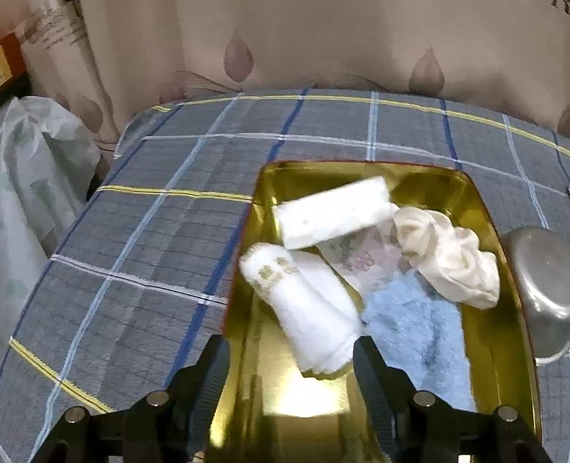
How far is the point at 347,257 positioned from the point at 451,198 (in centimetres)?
11.3

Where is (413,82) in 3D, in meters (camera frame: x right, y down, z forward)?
(0.182, -0.219, 0.359)

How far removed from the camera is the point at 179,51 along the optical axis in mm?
411

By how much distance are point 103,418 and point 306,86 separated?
1.522 ft

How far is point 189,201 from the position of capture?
286 mm

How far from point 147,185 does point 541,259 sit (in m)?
0.39

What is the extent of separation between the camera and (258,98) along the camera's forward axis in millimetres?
419

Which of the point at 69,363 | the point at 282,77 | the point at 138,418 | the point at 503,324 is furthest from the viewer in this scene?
the point at 282,77

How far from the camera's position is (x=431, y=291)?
0.486 feet

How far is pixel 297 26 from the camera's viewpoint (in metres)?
0.34

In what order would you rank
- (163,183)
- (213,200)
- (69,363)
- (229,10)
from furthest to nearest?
(229,10)
(163,183)
(213,200)
(69,363)

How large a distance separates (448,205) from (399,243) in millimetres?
77

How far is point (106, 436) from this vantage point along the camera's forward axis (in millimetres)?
57

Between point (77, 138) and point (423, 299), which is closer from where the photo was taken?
point (423, 299)

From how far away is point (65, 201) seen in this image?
59.0cm

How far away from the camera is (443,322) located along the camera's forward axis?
0.14m

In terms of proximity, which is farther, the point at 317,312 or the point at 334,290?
the point at 334,290

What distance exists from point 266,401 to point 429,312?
0.360 feet

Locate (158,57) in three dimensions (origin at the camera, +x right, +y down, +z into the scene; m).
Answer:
(-0.211, -0.298, 0.401)

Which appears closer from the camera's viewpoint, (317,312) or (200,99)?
(317,312)

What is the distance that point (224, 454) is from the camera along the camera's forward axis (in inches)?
4.82

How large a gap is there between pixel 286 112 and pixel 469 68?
0.27m

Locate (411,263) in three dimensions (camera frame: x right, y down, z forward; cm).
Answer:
(7.8, 1.9, 16.9)
